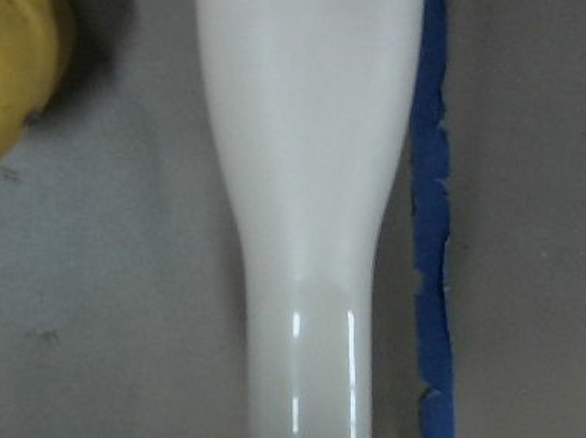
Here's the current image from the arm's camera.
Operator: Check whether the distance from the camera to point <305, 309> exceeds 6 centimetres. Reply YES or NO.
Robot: YES
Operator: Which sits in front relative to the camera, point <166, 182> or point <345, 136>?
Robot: Point <345, 136>
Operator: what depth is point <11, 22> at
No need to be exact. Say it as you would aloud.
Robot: Thirteen centimetres
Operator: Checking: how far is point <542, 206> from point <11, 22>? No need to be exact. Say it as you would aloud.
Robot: Fourteen centimetres
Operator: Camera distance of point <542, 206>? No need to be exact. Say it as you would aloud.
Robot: Nineteen centimetres
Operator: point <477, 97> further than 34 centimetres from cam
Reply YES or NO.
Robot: NO
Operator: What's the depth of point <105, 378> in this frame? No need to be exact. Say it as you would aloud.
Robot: Nineteen centimetres
